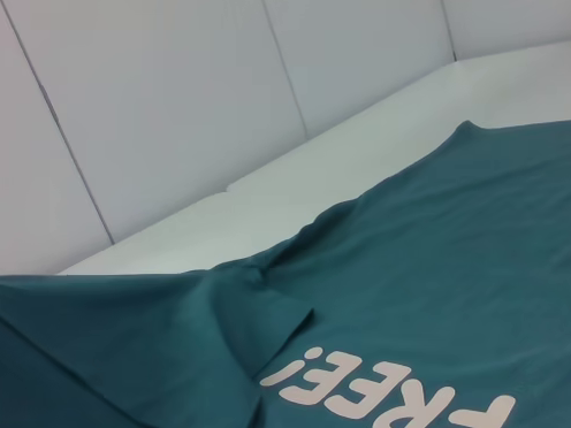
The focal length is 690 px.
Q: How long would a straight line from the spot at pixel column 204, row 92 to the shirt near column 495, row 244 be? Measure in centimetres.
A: about 61.4 centimeters
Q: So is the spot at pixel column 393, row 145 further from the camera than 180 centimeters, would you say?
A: no
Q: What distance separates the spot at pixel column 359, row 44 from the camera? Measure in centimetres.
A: about 123.9 centimeters
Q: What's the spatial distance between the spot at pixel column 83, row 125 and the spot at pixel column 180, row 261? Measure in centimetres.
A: about 27.2 centimeters
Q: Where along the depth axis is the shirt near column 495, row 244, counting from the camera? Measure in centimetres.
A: about 56.4 centimeters
